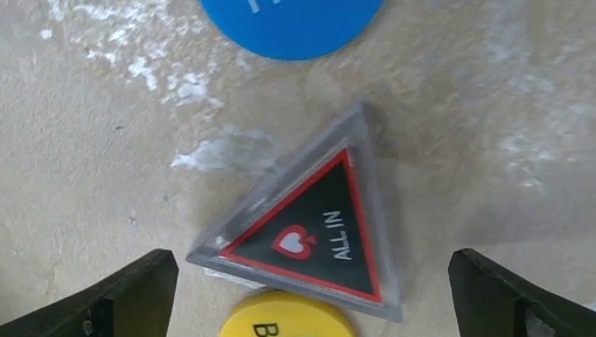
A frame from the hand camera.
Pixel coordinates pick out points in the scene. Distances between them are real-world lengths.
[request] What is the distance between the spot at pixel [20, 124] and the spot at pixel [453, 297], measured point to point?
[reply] 140 mm
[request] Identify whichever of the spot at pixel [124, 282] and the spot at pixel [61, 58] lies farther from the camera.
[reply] the spot at pixel [61, 58]
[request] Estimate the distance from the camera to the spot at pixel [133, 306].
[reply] 115 mm
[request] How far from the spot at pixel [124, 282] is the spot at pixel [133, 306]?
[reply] 6 mm
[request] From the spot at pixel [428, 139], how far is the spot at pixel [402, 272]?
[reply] 46 mm
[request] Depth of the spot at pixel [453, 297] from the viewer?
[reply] 148 mm
